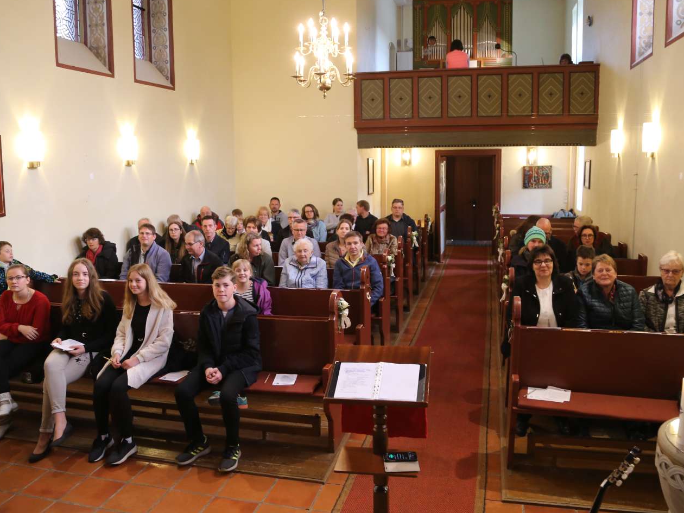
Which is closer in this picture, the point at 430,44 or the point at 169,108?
the point at 169,108

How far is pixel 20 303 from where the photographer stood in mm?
4907

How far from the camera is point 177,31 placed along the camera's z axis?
30.0 ft

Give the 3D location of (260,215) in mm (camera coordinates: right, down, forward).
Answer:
(-1172, -589, 9111)

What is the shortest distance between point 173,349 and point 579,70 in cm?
755

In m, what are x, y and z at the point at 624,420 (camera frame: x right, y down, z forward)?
(1.70, 0.99, 3.81)

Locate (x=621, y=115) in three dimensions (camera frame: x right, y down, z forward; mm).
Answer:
(3515, -1770, 7904)

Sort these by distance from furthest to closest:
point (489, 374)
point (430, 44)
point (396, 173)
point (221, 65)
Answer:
1. point (396, 173)
2. point (430, 44)
3. point (221, 65)
4. point (489, 374)

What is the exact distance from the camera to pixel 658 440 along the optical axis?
2.67 m

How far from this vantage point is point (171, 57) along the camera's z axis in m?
9.07

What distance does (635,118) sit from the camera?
7160mm

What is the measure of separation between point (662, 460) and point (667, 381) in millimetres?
1625

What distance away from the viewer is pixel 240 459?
4258 millimetres

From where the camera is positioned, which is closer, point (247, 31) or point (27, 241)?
point (27, 241)

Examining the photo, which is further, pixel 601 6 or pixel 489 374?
pixel 601 6

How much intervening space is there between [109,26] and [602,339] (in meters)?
6.69

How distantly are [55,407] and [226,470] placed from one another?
52.8 inches

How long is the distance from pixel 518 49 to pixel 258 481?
13371mm

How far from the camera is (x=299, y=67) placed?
256 inches

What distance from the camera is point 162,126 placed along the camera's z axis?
8.95 metres

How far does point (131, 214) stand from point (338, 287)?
3.65 meters

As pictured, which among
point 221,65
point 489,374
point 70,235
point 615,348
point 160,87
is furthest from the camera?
point 221,65

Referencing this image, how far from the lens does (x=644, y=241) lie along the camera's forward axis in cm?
670
